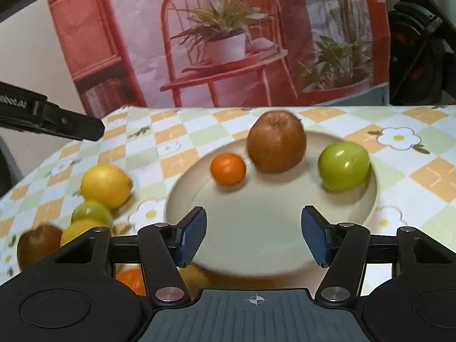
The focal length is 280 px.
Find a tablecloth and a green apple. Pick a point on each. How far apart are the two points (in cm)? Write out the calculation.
Tablecloth: at (454, 176), depth: about 23.0 cm
Green apple: at (343, 165), depth: about 23.1 cm
Offset across the image: about 12.7 cm
Depth offset = 23.1 - 23.0 = 0.1 cm
Total distance = sqrt(offset across the image^2 + depth offset^2) = sqrt(12.7^2 + 0.1^2) = 12.7 cm
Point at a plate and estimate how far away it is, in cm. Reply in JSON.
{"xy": [266, 244], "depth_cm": 22.0}
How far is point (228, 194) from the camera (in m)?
0.28
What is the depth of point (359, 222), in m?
0.20
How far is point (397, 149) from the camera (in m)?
0.29
